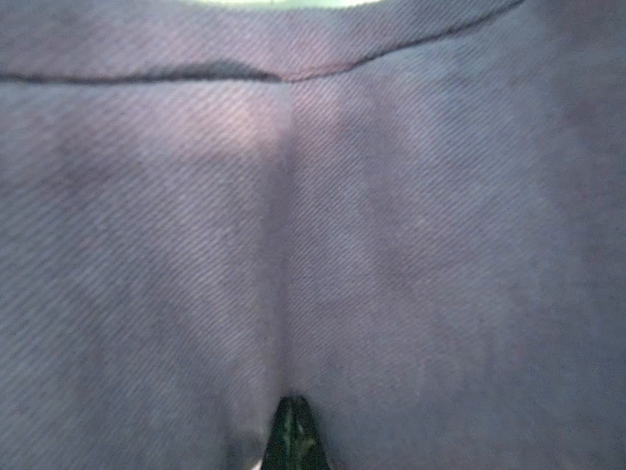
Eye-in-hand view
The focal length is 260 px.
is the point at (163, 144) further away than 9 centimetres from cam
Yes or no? no
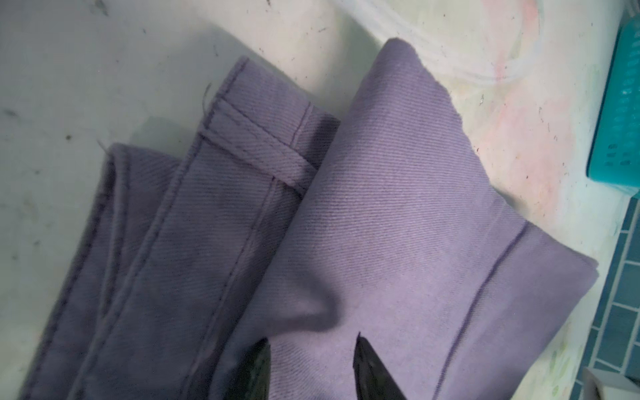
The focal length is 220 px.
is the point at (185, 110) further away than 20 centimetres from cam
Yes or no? no
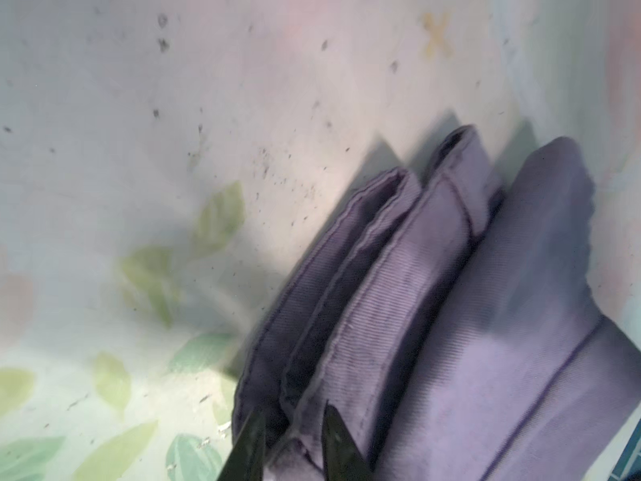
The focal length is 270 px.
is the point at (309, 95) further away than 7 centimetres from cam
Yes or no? yes
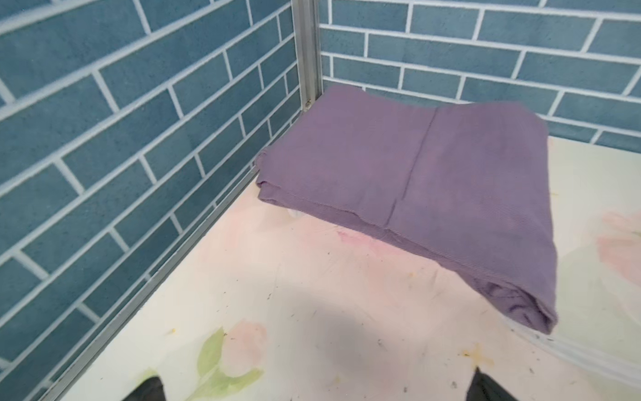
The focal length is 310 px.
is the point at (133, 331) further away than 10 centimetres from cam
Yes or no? yes
